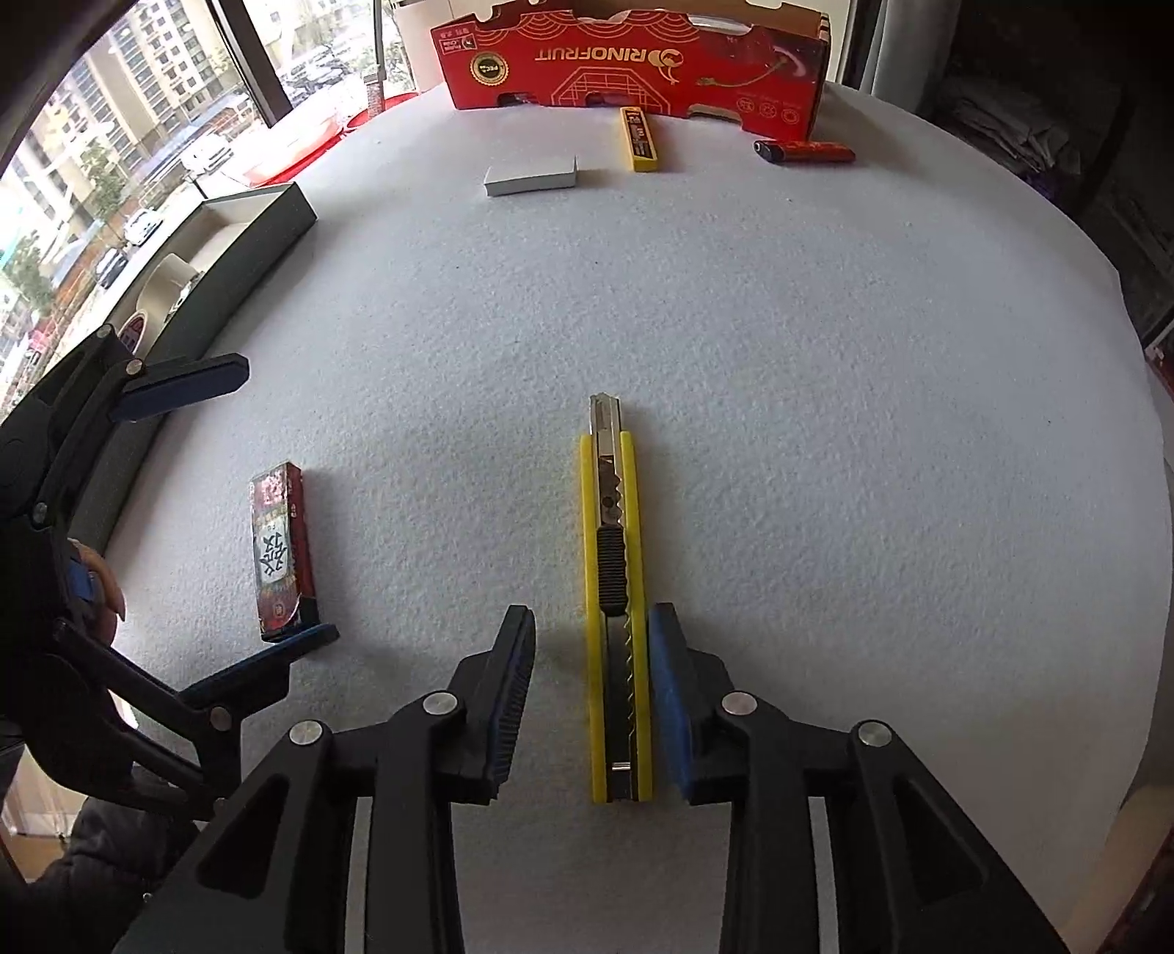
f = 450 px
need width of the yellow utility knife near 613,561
17 mm
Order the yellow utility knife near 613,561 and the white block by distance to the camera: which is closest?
The yellow utility knife
